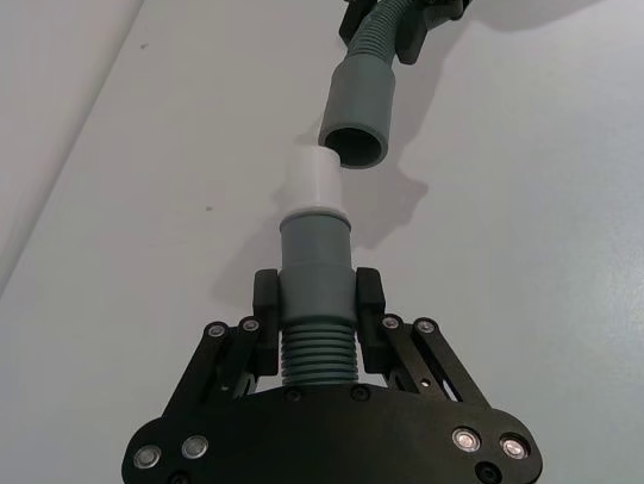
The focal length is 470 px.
Quick one: depth of the point at (87, 354)?

~28.1 cm

How far is the point at (87, 354) from the point at (536, 273)?

~27.4 cm

For this image, determine the depth of the point at (630, 97).

~37.1 cm

